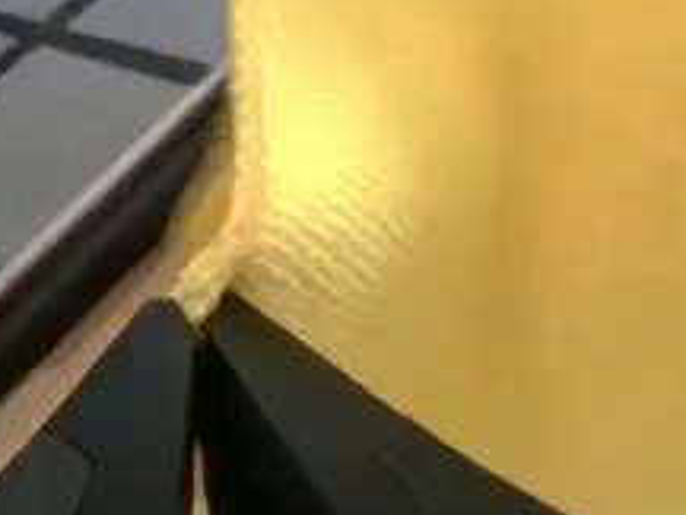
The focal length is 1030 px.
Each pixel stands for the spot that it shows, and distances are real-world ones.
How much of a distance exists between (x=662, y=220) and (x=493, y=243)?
0.066 feet

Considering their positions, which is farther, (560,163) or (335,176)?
(560,163)

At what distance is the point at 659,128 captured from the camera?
137mm

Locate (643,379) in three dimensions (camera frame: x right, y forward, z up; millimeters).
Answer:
(37, 147, -15)

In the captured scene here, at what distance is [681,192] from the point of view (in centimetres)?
13.9

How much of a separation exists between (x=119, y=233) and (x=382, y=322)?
0.808ft

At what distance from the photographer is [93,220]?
0.36m

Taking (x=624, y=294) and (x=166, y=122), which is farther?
(x=166, y=122)

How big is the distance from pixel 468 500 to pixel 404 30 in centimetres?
7.1

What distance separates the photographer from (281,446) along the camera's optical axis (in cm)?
7.5

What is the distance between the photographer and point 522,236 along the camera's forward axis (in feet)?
0.46

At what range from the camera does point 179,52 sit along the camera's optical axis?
6.692 feet

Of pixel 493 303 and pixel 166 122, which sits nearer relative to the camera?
pixel 493 303

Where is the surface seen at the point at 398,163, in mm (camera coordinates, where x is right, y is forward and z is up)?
(6, 125, 11)

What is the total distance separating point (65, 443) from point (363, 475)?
0.02m

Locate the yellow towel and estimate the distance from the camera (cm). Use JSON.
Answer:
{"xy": [239, 268], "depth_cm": 10.9}

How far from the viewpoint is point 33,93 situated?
6.549 ft

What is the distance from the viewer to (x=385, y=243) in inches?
4.86
